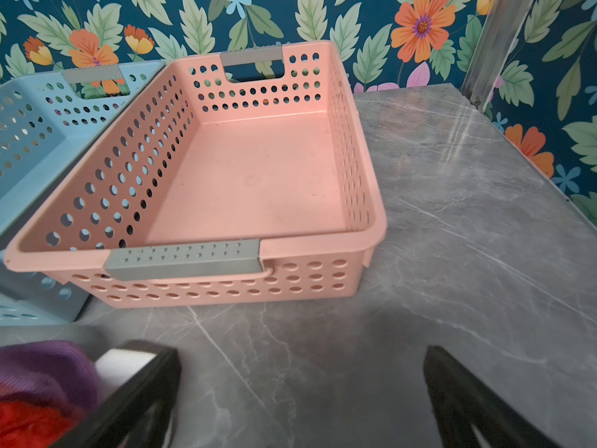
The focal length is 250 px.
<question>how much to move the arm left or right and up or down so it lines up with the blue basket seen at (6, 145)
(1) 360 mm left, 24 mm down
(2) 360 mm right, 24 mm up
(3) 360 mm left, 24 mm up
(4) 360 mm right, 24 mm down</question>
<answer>(3) 360 mm left, 24 mm up</answer>
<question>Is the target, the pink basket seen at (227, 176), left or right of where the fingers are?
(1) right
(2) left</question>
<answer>(2) left</answer>
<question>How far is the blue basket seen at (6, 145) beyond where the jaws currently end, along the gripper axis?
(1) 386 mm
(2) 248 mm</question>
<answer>(2) 248 mm</answer>
